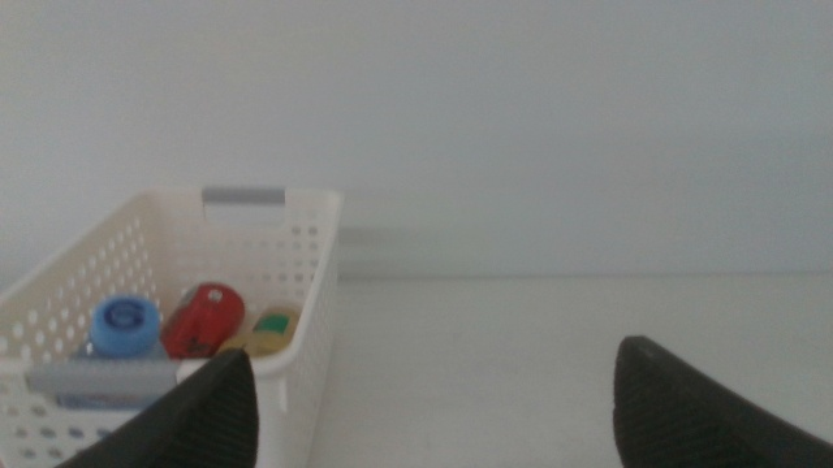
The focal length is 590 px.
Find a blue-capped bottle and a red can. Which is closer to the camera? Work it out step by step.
Blue-capped bottle: pixel (125, 324), depth ≈ 30.0 cm
Red can: pixel (203, 320), depth ≈ 46.7 cm
Comparison: 30.0 < 46.7
Closer to the camera: blue-capped bottle
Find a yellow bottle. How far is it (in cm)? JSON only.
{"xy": [267, 333], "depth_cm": 46.5}
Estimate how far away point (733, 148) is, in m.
0.639
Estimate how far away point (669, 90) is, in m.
0.606
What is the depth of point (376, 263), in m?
0.674
